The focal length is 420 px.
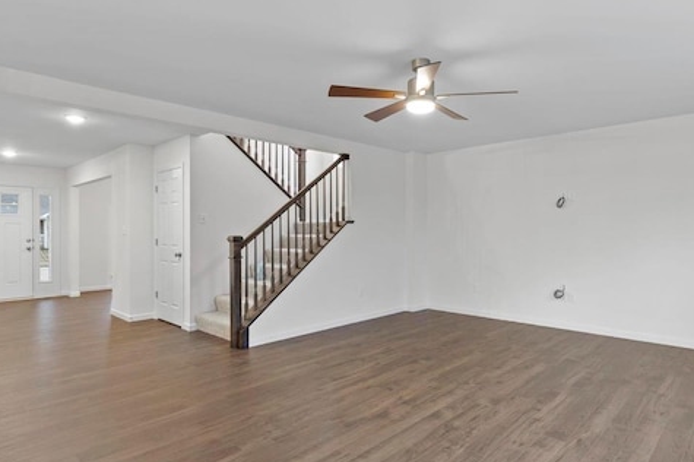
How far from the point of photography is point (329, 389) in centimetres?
344

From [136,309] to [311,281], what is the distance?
271cm

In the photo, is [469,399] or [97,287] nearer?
[469,399]

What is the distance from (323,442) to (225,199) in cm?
406

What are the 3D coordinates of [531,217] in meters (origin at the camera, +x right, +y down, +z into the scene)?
(2.55, -0.19, 5.64)

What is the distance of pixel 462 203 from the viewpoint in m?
6.42

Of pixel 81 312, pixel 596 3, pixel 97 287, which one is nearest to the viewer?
pixel 596 3

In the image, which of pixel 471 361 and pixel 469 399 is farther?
pixel 471 361

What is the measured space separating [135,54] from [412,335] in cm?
396

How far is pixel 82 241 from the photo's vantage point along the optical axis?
368 inches

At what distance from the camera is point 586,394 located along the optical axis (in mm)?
3201

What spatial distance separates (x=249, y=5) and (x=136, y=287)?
16.5 feet

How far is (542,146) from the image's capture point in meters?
5.49

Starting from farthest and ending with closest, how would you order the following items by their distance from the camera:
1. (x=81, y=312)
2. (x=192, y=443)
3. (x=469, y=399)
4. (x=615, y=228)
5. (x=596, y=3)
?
(x=81, y=312) → (x=615, y=228) → (x=469, y=399) → (x=192, y=443) → (x=596, y=3)

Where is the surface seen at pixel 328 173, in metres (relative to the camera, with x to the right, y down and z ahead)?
(-0.23, -0.77, 5.68)

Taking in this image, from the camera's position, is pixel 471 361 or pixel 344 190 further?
pixel 344 190

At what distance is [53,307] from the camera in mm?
7466

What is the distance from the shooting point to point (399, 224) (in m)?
6.66

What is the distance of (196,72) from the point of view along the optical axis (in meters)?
3.42

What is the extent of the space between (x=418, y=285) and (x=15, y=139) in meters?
6.08

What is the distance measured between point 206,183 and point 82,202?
17.2 feet

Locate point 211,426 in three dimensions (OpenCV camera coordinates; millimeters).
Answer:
(-884, 1288, 2862)

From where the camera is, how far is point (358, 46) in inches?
112
